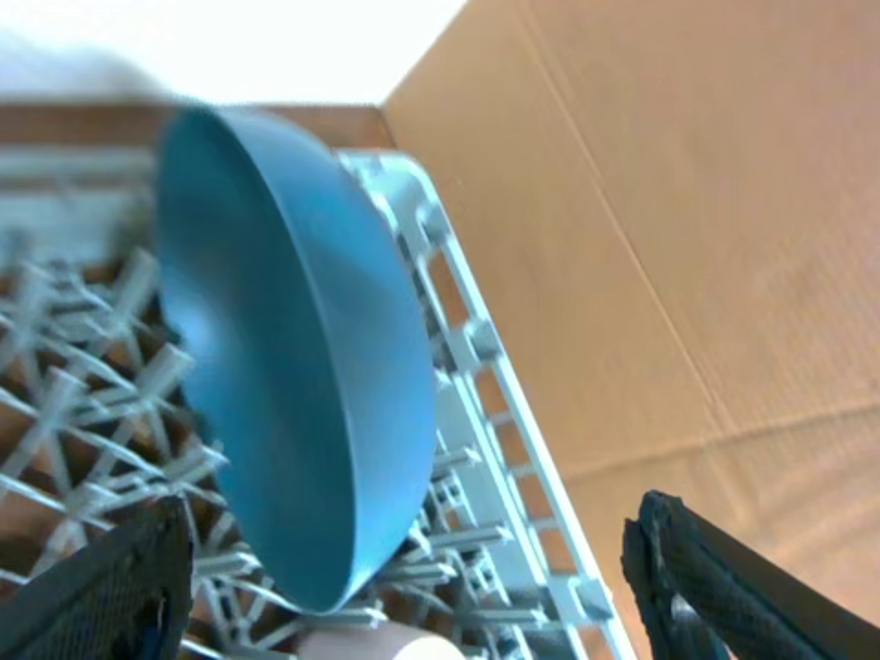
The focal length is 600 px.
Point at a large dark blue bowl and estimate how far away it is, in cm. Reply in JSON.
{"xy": [307, 272], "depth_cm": 16.1}
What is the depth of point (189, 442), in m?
0.357
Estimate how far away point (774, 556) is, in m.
0.416
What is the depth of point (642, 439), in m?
0.471
